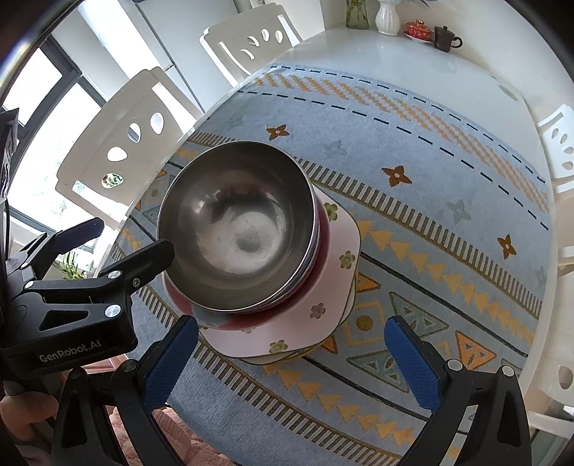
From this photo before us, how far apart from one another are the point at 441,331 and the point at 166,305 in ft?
0.970

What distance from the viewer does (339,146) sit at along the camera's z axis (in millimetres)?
258

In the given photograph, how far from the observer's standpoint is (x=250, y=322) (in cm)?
13.2

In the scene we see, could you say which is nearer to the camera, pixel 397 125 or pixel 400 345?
pixel 400 345

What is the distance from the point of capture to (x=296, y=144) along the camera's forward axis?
0.893ft

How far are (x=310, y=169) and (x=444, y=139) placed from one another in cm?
21.4

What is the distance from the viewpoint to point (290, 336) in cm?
15.7

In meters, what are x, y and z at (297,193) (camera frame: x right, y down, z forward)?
(0.006, -0.035, 0.138)

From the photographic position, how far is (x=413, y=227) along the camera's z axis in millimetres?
204

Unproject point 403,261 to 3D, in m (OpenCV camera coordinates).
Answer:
(0.112, 0.013, 0.195)

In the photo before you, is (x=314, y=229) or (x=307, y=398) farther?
(x=307, y=398)

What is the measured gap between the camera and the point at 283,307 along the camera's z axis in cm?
13.5

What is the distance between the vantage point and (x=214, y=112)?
0.347m

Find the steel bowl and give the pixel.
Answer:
[239, 229]

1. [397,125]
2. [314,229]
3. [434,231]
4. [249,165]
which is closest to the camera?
[314,229]

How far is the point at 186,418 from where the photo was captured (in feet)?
0.570

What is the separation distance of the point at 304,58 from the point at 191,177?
47.2cm

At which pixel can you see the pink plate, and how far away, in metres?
[337, 287], 0.160 metres

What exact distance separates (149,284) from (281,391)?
203 mm
